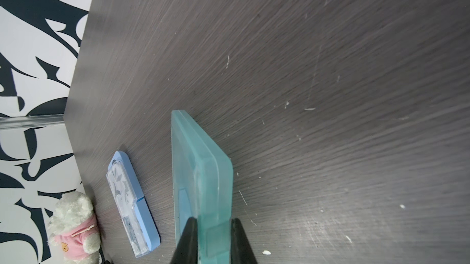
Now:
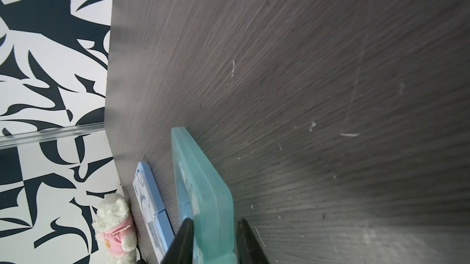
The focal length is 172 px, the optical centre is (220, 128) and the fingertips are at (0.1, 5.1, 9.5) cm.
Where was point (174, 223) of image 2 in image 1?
[154, 209]
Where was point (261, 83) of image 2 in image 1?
[251, 74]
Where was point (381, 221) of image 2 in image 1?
[327, 164]
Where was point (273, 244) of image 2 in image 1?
[254, 200]
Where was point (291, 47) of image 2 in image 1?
[274, 49]
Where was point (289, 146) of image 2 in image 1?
[270, 120]
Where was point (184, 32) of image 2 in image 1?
[182, 27]
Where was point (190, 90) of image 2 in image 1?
[185, 79]
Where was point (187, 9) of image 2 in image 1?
[187, 9]
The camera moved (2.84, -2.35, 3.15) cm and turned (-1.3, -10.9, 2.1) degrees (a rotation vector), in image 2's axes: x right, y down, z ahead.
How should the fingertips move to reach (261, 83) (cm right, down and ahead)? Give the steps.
Match in image 1: (251, 74)
Lens distortion: small
Without the rotation = (251, 74) rotated by (1.3, 10.9, -2.1) degrees = (285, 65)
Shift in x = 285 - 261 = 24 px
Pixels from centre = 285 - 220 = 65 px
Depth = (focal length * move right - pixels from centre * move ahead) / shift = (172 * 2.84 - 65 * 3.15) / 24 = (488.48 - 204.75) / 24 = 283.73 / 24 = 11.8 cm
Right of the camera ≈ 2.8 cm
Down from the camera ≈ -2.9 cm
From the fingertips = (right, down, depth) - fingertips = (2.8, -2.9, 11.8) - (0.1, 5.1, 9.5) = (2.7, -8.0, 2.3) cm
Is that point where the fingertips would close? no
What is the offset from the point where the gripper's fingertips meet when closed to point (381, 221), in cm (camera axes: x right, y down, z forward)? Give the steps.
Match in image 1: (327, 164)
Lens distortion: small
Without the rotation = (327, 164) rotated by (1.3, 10.9, -2.1) degrees = (380, 160)
Shift in y = 160 - 221 = -61 px
Pixels from centre = 160 - 128 = 32 px
Depth = (focal length * move down - pixels from centre * move ahead) / shift = (172 * (-2.35) - 32 * 3.15) / (-61) = (-404.2 - 100.8) / (-61) = -505 / (-61) = 8.3 cm
Right of the camera ≈ 7.8 cm
Down from the camera ≈ 4.2 cm
From the fingertips = (right, down, depth) - fingertips = (7.8, 4.2, 8.3) - (0.1, 5.1, 9.5) = (7.7, -0.9, -1.2) cm
Is that point where the fingertips would close? no
